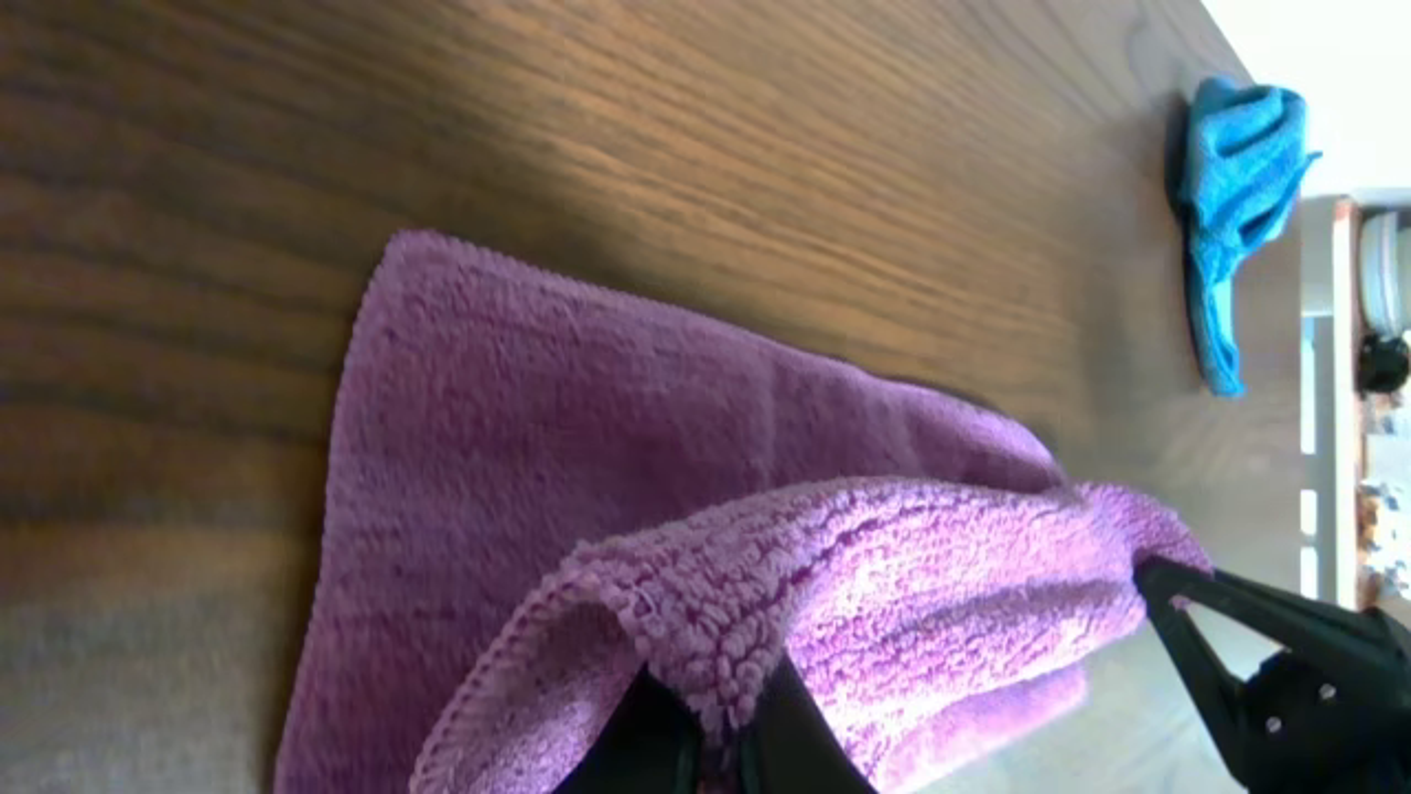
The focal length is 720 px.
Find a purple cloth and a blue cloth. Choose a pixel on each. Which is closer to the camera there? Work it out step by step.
Purple cloth: pixel (565, 417), depth ≈ 15.8 cm
Blue cloth: pixel (1246, 157), depth ≈ 43.2 cm
Comparison: 15.8 < 43.2
Answer: purple cloth
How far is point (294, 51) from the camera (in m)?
0.125
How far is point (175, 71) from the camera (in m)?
0.113
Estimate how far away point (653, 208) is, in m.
0.178
